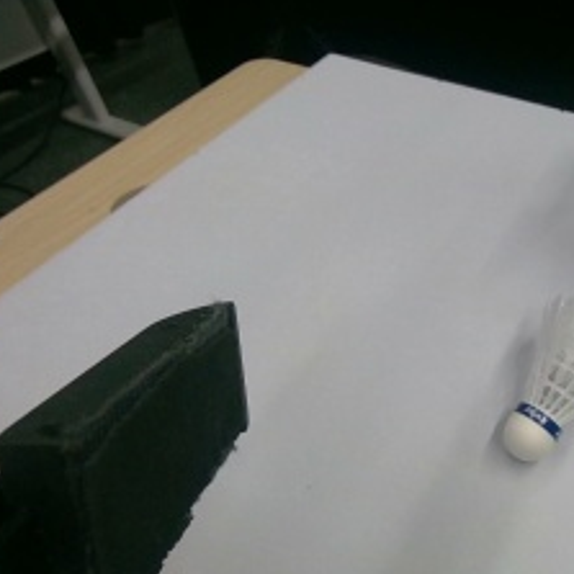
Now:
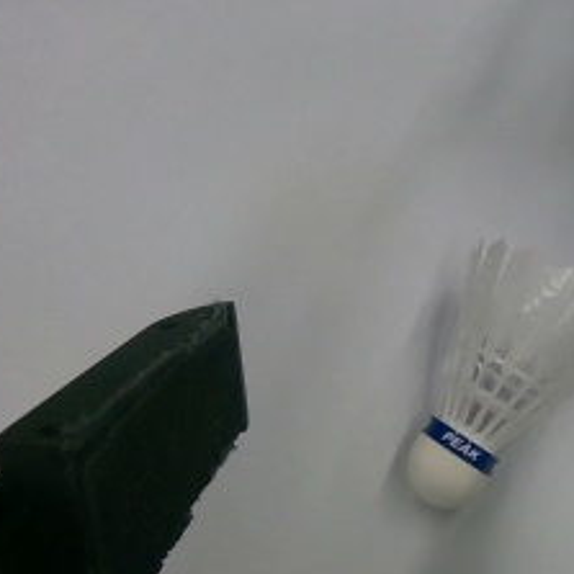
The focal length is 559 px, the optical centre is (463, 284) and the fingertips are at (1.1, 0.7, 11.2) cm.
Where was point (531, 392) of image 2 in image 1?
out of view
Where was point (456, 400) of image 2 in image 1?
[538, 391]
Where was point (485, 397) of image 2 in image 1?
[558, 391]
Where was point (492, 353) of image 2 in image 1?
[562, 363]
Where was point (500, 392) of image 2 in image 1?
[568, 389]
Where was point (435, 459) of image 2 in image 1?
[522, 426]
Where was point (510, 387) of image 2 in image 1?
out of view
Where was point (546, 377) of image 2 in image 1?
out of view
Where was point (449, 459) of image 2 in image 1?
[531, 426]
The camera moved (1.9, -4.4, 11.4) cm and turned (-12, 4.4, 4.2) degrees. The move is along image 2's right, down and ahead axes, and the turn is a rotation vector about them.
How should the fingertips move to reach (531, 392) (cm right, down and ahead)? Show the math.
Same point in image 1: out of view, so can't triangulate
Estimated depth ~ 17.0 cm
Right of the camera = (x - centre x) * depth / focal length = (531 - 463) * 17.0 / 559 = 2.1 cm
Down from the camera = (y - centre y) * depth / focal length = (392 - 284) * 17.0 / 559 = 3.3 cm
Offset = (right, down, depth) - fingertips = (2.1, 3.3, 17.0) - (1.1, 0.7, 11.2) = (1.0, 2.6, 5.8) cm
If I closed now, would that point be between the fingertips? no
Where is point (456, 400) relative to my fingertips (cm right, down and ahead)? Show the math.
Same point in image 1: (538, 391)
Lens distortion: small
Without the rotation = (538, 391) rotated by (12, -4.4, -4.2) degrees = (497, 268)
Disparity in y = 268 - 400 = -132 px
Pixels from centre = 268 - 284 = -16 px
Depth = (focal length * move down - pixels from centre * move ahead) / disparity = (559 * (-4.4) - (-16) * 11.4) / (-132) = (-2459.6 - (-182.4)) / (-132) = -2277.2 / (-132) = 17.3 cm
Right of the camera = (x - centre x) * depth / focal length = (456 - 463) * 17.3 / 559 = -0.2 cm
Down from the camera = (y - centre y) * depth / focal length = (400 - 284) * 17.3 / 559 = 3.6 cm
Offset = (right, down, depth) - fingertips = (-0.2, 3.6, 17.3) - (1.1, 0.7, 11.2) = (-1.3, 2.9, 6.1) cm
If I closed now, would that point be between the fingertips? no
